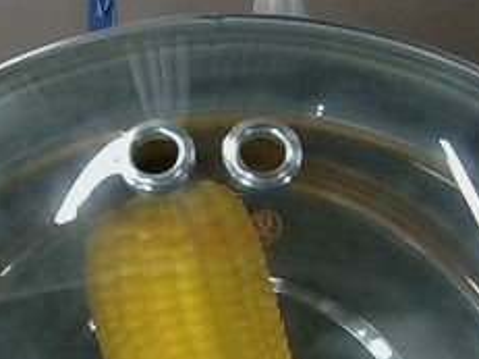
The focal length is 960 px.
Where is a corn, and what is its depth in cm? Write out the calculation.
Pixel: (191, 339)
Opposite edges: (102, 346), (274, 300)
Apparent size = sqrt((274 - 102)^2 + (346 - 300)^2) = 178 px
Actual size ≈ 4.7 cm
Distance = focal length * actual size / apparent size = 960 * 4.7 / 178 = 25.3 cm
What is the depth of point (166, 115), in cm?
22.4
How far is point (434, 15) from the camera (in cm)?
34.5
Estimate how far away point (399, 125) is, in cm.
21.8
